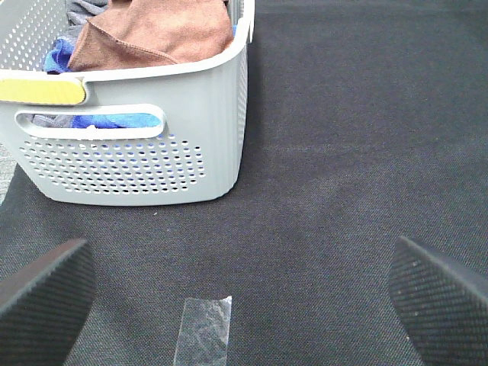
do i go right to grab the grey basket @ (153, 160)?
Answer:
nope
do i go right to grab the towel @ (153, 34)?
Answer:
nope
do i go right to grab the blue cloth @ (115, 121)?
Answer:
nope
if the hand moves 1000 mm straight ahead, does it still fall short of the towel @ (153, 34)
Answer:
nope
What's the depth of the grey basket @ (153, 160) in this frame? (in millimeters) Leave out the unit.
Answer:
356
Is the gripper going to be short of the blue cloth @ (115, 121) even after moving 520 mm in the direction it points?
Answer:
nope
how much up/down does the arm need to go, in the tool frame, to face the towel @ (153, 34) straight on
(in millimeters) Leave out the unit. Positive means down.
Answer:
-58
